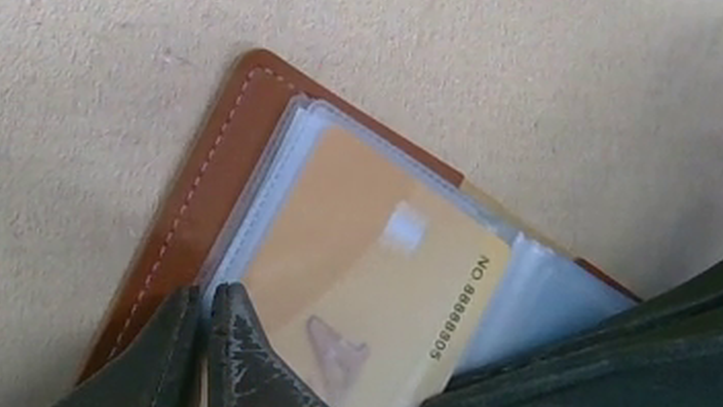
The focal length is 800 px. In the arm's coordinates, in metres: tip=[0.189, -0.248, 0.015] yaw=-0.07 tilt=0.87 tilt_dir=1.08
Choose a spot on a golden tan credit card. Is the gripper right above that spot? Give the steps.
Golden tan credit card: pixel (374, 286)
Spot straight below the gripper: (187, 293)
Offset right in the picture ≈ 0.038 m
Offset up in the picture ≈ 0.000 m
Picture right, in the arm's axes = (cos(yaw), sin(yaw)) = (cos(-0.07), sin(-0.07)) = (0.998, -0.070)
Picture up, in the arm's axes = (-sin(yaw), cos(yaw)) = (0.070, 0.998)
Move = offset right * picture right + offset up * picture up = 0.038 * (0.998, -0.070) + 0.000 * (0.070, 0.998) = (0.038, -0.003) m
Target = tip + move = (0.189, -0.248) + (0.038, -0.003) = (0.227, -0.251) m
Length of the move = sqrt(0.038^2 + (-0.003)^2) = 0.038 m
Lined up (within 0.02 m)? 0.038 >= 0.02, so no
